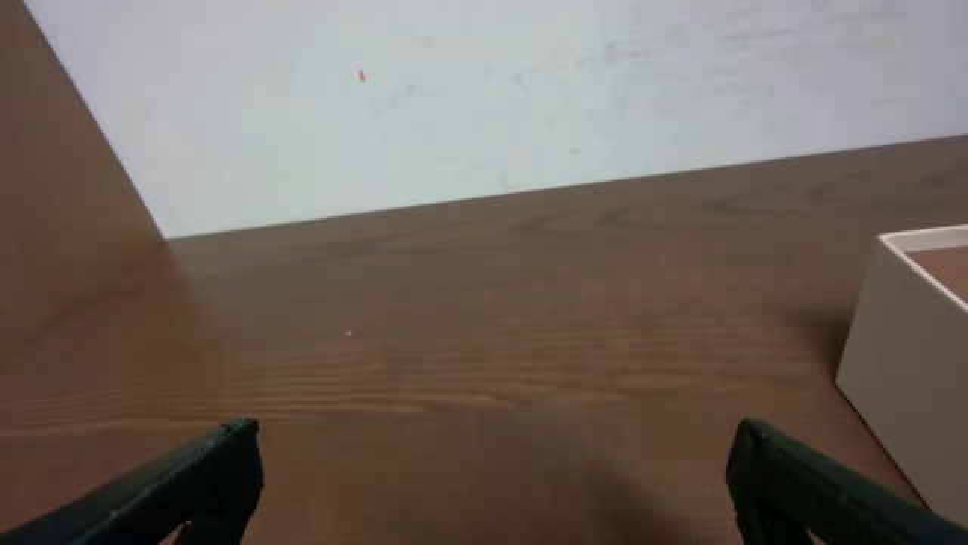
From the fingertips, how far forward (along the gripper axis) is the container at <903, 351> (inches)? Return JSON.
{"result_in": 4.6}
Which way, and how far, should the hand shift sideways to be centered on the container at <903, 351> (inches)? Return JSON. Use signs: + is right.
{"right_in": 7.7}
